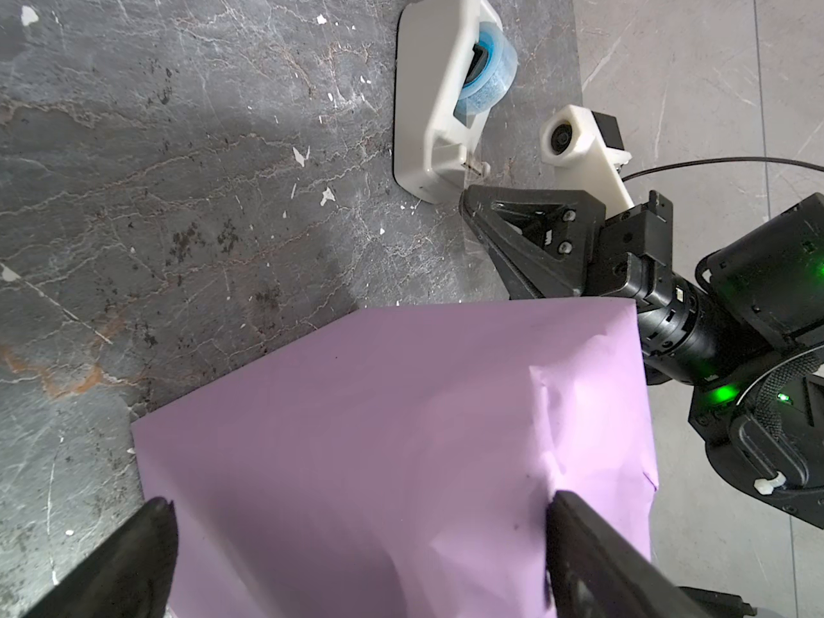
in-plane offset from the gripper's centerline to the dispenser at <439, 100> (meters): right by 0.050 / up by 0.062
axial distance tip to the dispenser at <439, 100> (meters): 0.210
